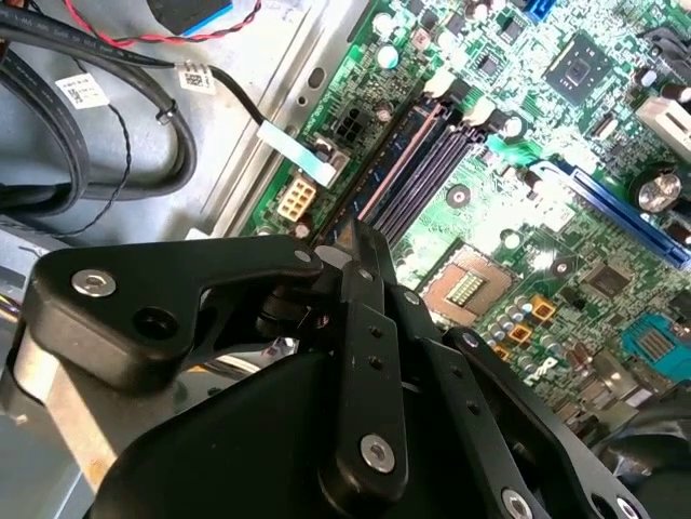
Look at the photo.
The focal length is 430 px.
direct distance the surface at [581, 361]–the surface at [680, 162] (cm): 12.1
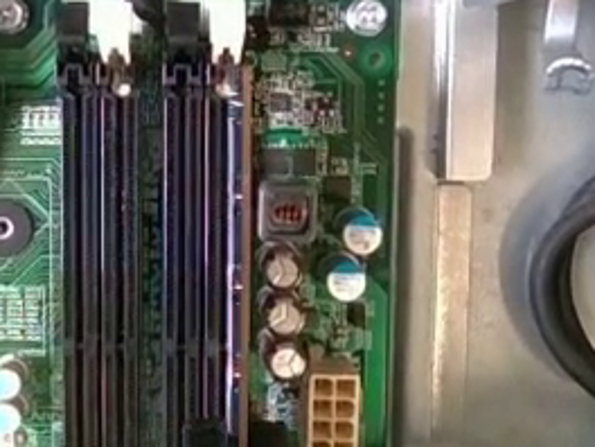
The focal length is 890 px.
direct distance the surface at [3, 168]–the surface at [341, 233] (cm): 7.0
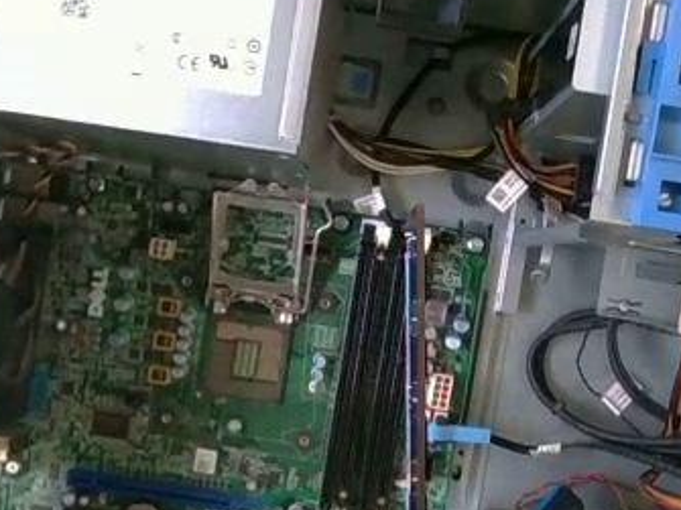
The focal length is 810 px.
direct distance the surface at [17, 427]–the surface at [462, 470] (cm): 24.1
